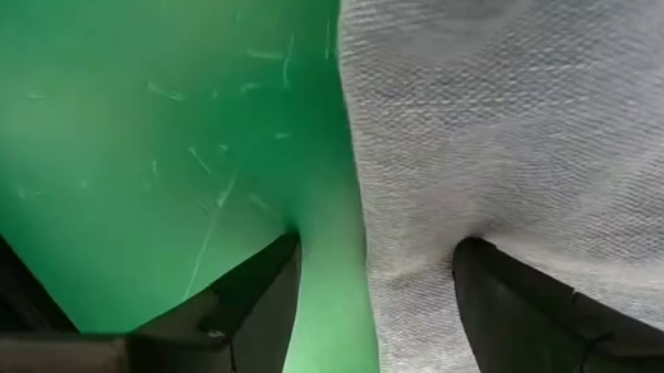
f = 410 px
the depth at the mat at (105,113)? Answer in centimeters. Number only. 9.5
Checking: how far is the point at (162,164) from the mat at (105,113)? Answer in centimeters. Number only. 1.7
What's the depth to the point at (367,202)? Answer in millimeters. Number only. 104
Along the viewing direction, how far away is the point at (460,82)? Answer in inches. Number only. 3.4
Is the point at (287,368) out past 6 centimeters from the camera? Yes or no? yes
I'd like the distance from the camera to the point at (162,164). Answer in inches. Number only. 4.0
